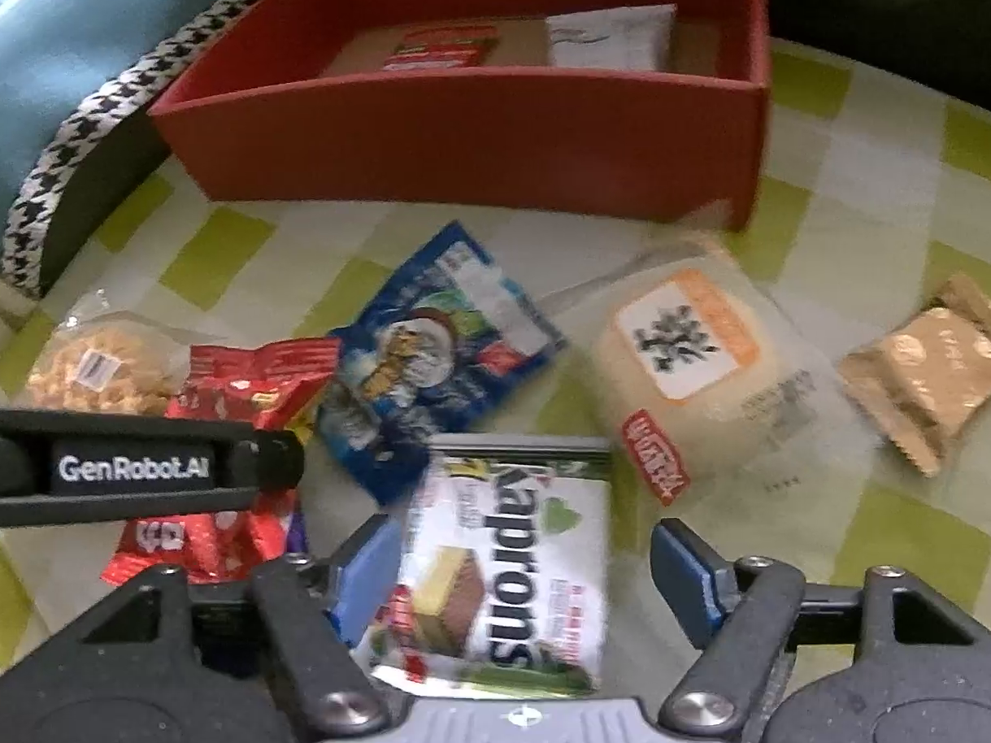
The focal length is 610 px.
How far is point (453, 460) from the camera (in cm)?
18.1
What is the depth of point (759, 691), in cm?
6.0
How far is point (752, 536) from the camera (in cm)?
17.0
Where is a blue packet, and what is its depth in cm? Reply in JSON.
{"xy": [452, 335], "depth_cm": 20.6}
